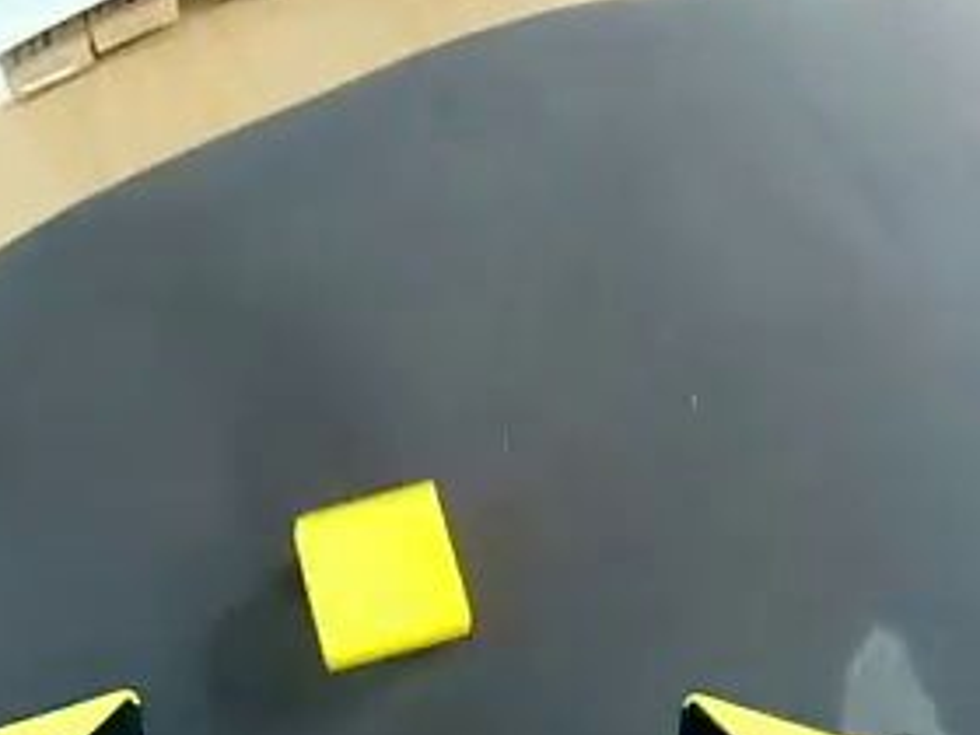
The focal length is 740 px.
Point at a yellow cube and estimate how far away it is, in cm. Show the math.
Pixel: (386, 589)
Endpoints: (361, 501), (402, 653)
Size in pixels = sqrt((402 - 361)^2 + (653 - 501)^2) = 157 px
Actual size: about 3.2 cm
Depth = focal length * actual size / size in pixels = 740 * 3.2 / 157 = 15.1 cm
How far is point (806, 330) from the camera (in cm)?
19.1
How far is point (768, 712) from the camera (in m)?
0.16
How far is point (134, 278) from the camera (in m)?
0.20
